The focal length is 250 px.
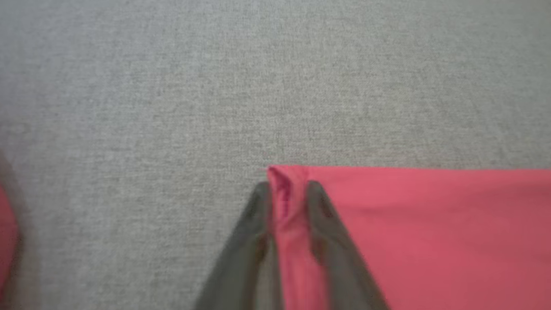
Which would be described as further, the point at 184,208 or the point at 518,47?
the point at 518,47

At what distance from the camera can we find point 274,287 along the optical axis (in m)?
0.084

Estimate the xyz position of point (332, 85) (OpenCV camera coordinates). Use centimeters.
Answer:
(2.9, -3.5, 12.5)

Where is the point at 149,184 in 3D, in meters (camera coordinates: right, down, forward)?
(-0.051, 0.012, 0.102)

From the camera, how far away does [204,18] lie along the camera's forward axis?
143mm

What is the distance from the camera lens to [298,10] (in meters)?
0.149

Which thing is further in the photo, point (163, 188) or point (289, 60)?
point (289, 60)

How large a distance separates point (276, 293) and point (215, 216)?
0.119ft

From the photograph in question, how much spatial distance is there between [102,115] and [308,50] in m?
0.105

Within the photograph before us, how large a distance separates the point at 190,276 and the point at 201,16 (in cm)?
13.4

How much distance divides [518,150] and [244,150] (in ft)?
0.442

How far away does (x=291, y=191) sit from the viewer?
9.7cm

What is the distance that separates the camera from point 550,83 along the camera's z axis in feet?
0.446

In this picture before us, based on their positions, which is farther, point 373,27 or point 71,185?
point 373,27

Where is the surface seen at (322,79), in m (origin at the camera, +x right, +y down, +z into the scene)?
(0.024, -0.038, 0.127)

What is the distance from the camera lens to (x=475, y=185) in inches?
3.92

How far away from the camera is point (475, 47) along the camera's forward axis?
0.145 meters

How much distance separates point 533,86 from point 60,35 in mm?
266

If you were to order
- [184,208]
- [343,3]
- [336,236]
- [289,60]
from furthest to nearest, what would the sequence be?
[343,3], [289,60], [184,208], [336,236]

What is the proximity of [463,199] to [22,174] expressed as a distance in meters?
0.182

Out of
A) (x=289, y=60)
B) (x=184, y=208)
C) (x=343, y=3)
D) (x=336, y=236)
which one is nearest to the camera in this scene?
(x=336, y=236)

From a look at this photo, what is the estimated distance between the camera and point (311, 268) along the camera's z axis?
85 mm

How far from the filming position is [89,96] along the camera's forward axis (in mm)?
118
